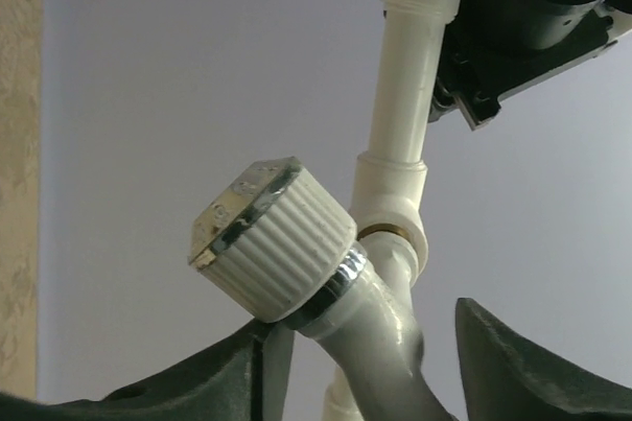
**If something is placed just right of the ribbed round knob in the picture, is it on the side of the ribbed round knob that faces the white faucet?**
Yes.

**A caption banner slides in from one edge of the photo. From which edge, bottom or top, must it come to cover the ribbed round knob before the white faucet?**
Top.

**Would a hand coming straight in from the right edge of the frame pass the white faucet's horizontal position before reaching the ribbed round knob's?**
Yes.

**Zoomed in at the top of this image and scrolling down, which of the white faucet or the ribbed round knob comes into view first?**
The ribbed round knob.

